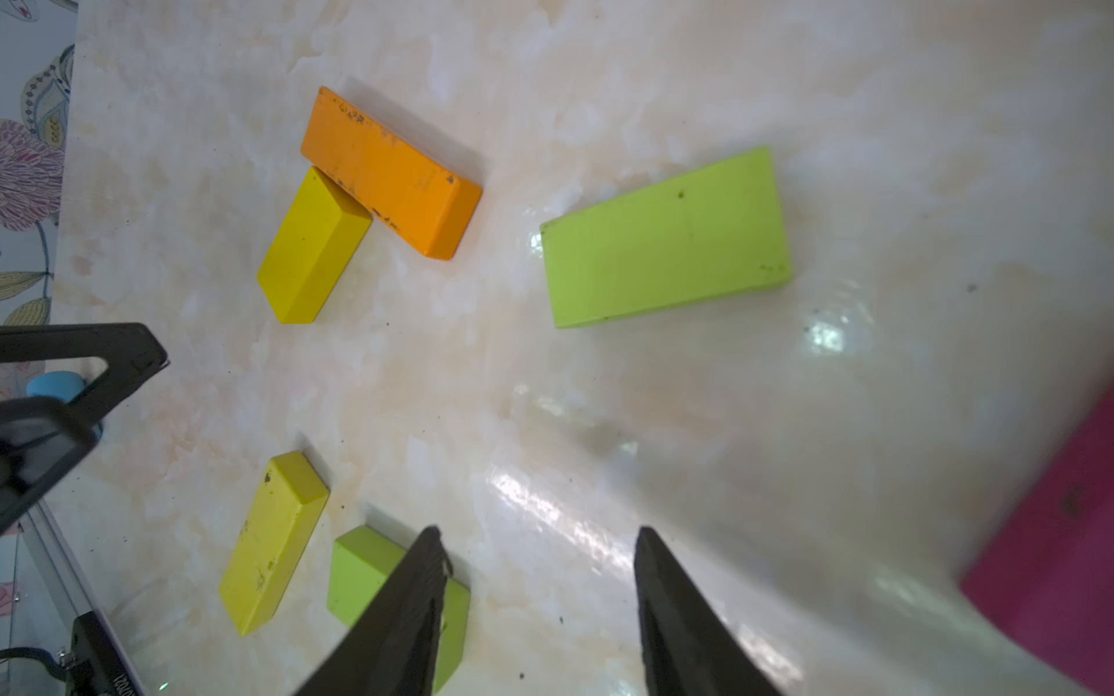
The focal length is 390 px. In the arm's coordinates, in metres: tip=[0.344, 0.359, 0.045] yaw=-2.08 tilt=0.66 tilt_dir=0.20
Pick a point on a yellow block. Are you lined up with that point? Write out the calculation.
Yellow block: at (292, 496)
Where the gripper would land if it went straight down: (593, 512)
Error right in the picture: about -0.136 m
Error up in the picture: about -0.014 m (measured parallel to the ground, though from here the point appears above the landing spot)
Picture right, in the arm's axes = (cos(yaw), sin(yaw)) = (cos(-2.08), sin(-2.08)) = (-0.487, -0.873)
Picture up, in the arm's axes = (-sin(yaw), cos(yaw)) = (0.873, -0.487)
Move = error right * picture right + error up * picture up = -0.136 * (-0.487, -0.873) + (-0.014) * (0.873, -0.487) = (0.054, 0.126) m
Goal = tip + move = (0.344, 0.359) + (0.054, 0.126) = (0.398, 0.485) m
Length of the move = sqrt(0.054^2 + 0.126^2) = 0.137 m
Lined up (within 0.02 m)? 0.137 >= 0.02, so no
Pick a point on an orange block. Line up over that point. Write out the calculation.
Orange block: at (423, 199)
Where the gripper would land if it went straight down: (593, 512)
Error right in the picture: about -0.056 m
Error up in the picture: about 0.096 m
Picture right, in the arm's axes = (cos(yaw), sin(yaw)) = (cos(-2.08), sin(-2.08)) = (-0.487, -0.873)
Picture up, in the arm's axes = (-sin(yaw), cos(yaw)) = (0.873, -0.487)
Move = error right * picture right + error up * picture up = -0.056 * (-0.487, -0.873) + 0.096 * (0.873, -0.487) = (0.111, 0.002) m
Goal = tip + move = (0.344, 0.359) + (0.111, 0.002) = (0.455, 0.361) m
Length of the move = sqrt(0.111^2 + 0.002^2) = 0.111 m
Lined up before the move (within 0.02 m)? 0.111 >= 0.02, so no
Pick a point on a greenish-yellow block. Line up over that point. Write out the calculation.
Greenish-yellow block: at (686, 240)
Where the gripper would land if it went straight down: (593, 512)
Error right in the picture: about 0.030 m
Error up in the picture: about 0.074 m
Picture right, in the arm's axes = (cos(yaw), sin(yaw)) = (cos(-2.08), sin(-2.08)) = (-0.487, -0.873)
Picture up, in the arm's axes = (-sin(yaw), cos(yaw)) = (0.873, -0.487)
Move = error right * picture right + error up * picture up = 0.030 * (-0.487, -0.873) + 0.074 * (0.873, -0.487) = (0.050, -0.062) m
Goal = tip + move = (0.344, 0.359) + (0.050, -0.062) = (0.394, 0.297) m
Length of the move = sqrt(0.050^2 + (-0.062)^2) = 0.080 m
Lined up before the move (within 0.02 m)? 0.080 >= 0.02, so no
